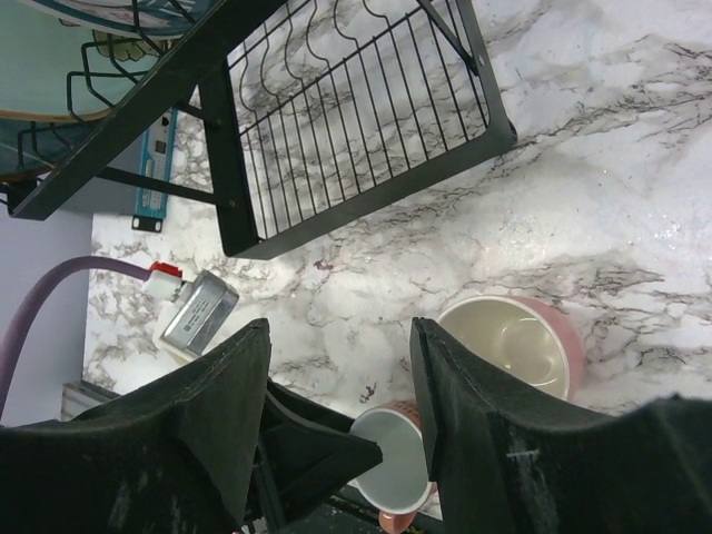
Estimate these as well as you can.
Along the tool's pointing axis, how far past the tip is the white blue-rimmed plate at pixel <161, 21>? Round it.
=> 12 centimeters
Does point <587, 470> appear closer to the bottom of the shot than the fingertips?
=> Yep
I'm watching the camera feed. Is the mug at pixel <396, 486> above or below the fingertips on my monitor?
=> Below
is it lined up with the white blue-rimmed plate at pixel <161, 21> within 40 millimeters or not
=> Nope
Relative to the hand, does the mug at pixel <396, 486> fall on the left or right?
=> Right
